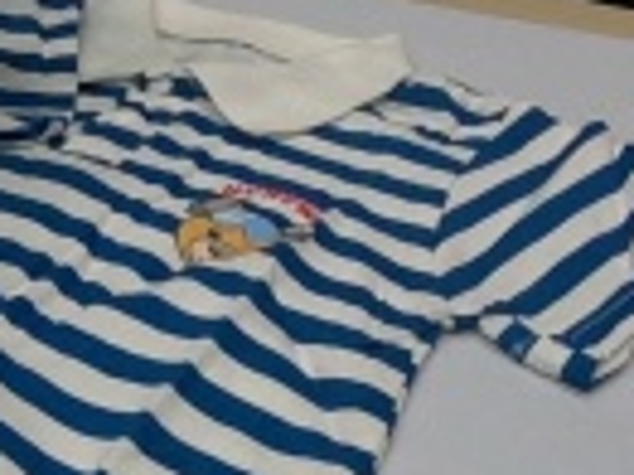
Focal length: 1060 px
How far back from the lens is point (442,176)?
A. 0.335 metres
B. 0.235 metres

A

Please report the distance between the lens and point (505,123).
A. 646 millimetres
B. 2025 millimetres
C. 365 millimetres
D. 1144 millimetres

C

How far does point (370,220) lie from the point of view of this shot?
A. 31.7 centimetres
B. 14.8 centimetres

A

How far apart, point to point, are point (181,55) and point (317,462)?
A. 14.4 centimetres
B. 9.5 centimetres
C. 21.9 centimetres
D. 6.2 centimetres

C

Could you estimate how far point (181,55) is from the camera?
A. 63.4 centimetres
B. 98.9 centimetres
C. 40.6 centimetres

C

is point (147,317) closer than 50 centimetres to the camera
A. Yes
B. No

A

